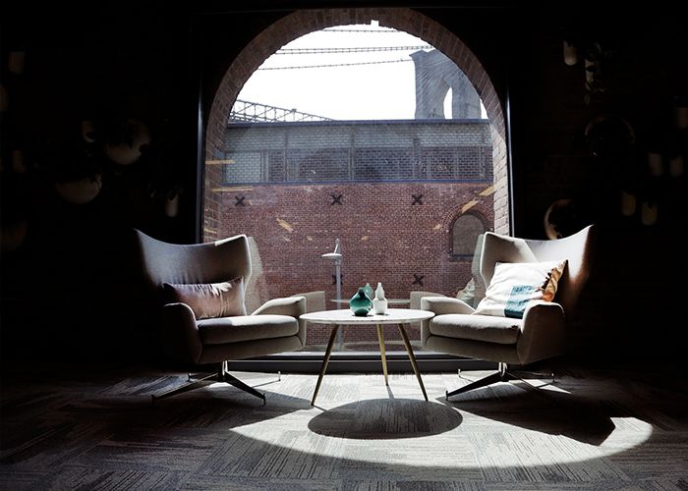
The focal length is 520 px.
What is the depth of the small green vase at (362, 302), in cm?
290.0
